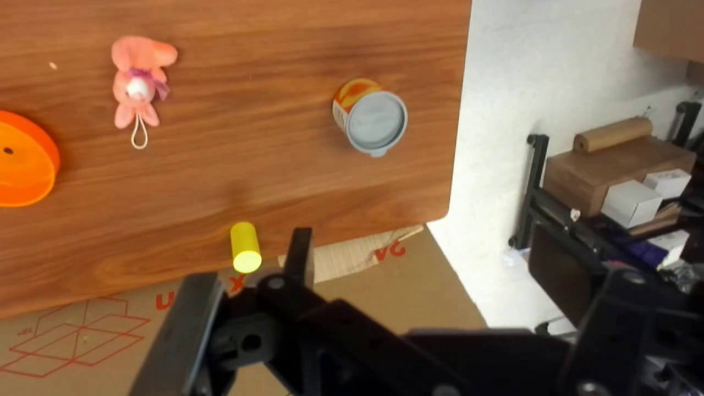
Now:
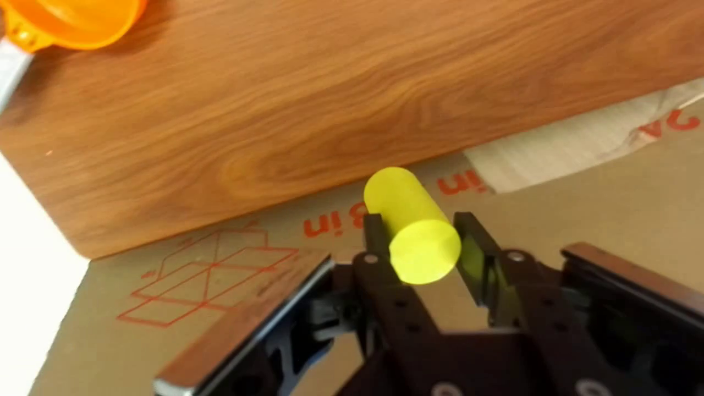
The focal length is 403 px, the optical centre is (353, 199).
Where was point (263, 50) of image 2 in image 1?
[135, 201]
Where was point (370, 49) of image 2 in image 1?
[210, 204]
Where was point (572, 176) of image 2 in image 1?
[332, 280]
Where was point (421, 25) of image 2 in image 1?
[244, 194]
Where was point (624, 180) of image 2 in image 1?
[356, 288]
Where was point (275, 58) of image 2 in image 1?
[144, 206]
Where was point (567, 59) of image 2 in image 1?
[333, 216]
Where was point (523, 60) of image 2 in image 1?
[307, 215]
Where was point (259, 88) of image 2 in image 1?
[131, 221]
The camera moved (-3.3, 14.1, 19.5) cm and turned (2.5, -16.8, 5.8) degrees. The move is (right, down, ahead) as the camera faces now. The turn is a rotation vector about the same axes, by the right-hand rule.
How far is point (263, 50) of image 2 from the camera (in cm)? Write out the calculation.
Same point in image 1: (135, 201)
Lens distortion: small
With the camera's turn undone = (135, 201) rotated by (-2.5, 16.8, -5.8) degrees = (272, 232)
Shift in y = 232 - 50 = 182 px
Pixels from centre = 232 - 199 = 33 px
Depth = (focal length · move down - pixels from centre · move ahead) / shift = (403 · 14.1 - 33 · 19.5) / 182 = (5682.3 - 643.5) / 182 = 5038.8 / 182 = 27.7 cm
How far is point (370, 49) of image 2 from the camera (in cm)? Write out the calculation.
Same point in image 1: (210, 204)
Lens distortion: small
With the camera's turn undone = (210, 204) rotated by (-2.5, 16.8, -5.8) degrees = (335, 229)
Shift in y = 229 - 49 = 180 px
Pixels from centre = 229 - 199 = 30 px
Depth = (focal length · move down - pixels from centre · move ahead) / shift = (403 · 14.1 - 30 · 19.5) / 180 = (5682.3 - 585) / 180 = 5097.3 / 180 = 28.3 cm
